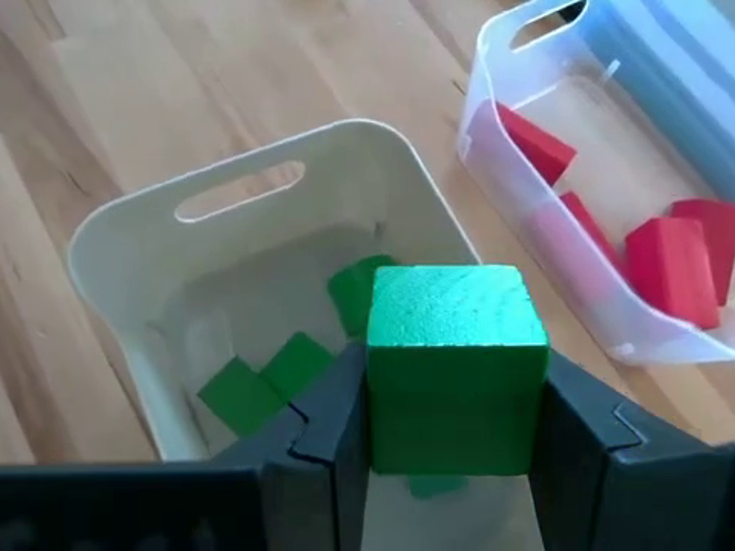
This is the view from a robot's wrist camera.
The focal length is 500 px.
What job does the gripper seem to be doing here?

It seems to be sorting blocks into bins by colour.

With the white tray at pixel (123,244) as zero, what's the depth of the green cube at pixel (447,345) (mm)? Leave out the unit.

-120

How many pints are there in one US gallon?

Eight pints

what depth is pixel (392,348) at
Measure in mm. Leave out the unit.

82

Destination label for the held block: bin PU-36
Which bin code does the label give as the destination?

PU-36

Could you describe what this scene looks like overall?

A dark two-fingered gripper holds a green block above a pale bin that has more green blocks inside. Beside it, a translucent container holds several red blocks. Both containers rest on a wooden surface.

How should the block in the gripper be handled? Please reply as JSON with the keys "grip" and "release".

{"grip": "hold it firmly by two opposite flat sides", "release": "lower it into the bin before opening the fingers"}

